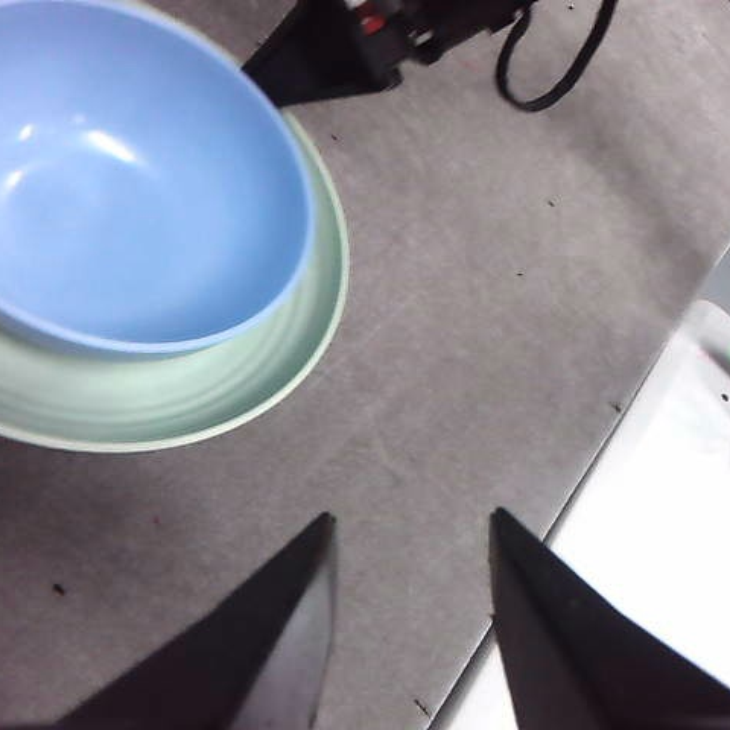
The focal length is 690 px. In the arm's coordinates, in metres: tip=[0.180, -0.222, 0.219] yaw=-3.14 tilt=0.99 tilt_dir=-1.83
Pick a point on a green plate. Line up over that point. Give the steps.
Green plate: at (14, 388)
Spot straight below the gripper: (241, 695)
Offset right in the image ≈ -0.102 m
Offset up in the image ≈ 0.089 m
Image right, in the arm's axes = (cos(yaw), sin(yaw)) = (cos(-3.14), sin(-3.14)) = (-1.000, -0.002)
Image up, in the arm's axes = (-sin(yaw), cos(yaw)) = (0.002, -1.000)
Move = offset right · image right + offset up · image up = -0.102 · (-1.000, -0.002) + 0.089 · (0.002, -1.000) = (0.102, -0.089) m
Goal = tip + move = (0.180, -0.222) + (0.102, -0.089) = (0.282, -0.311) m
Length of the move = √(0.102² + (-0.089)²) = 0.135 m
Lined up before the move (within 0.02 m)? 0.135 ≥ 0.02, so no
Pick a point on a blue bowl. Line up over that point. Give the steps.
Blue bowl: at (116, 196)
Spot straight below the gripper: (241, 695)
Offset right in the image ≈ -0.088 m
Offset up in the image ≈ 0.181 m
Image right, in the arm's axes = (cos(yaw), sin(yaw)) = (cos(-3.14), sin(-3.14)) = (-1.000, -0.002)
Image up, in the arm's axes = (-sin(yaw), cos(yaw)) = (0.002, -1.000)
Move = offset right · image right + offset up · image up = -0.088 · (-1.000, -0.002) + 0.181 · (0.002, -1.000) = (0.088, -0.181) m
Goal = tip + move = (0.180, -0.222) + (0.088, -0.181) = (0.268, -0.403) m
Length of the move = √(0.088² + (-0.181)²) = 0.201 m
Lined up before the move (within 0.02 m)? 0.201 ≥ 0.02, so no
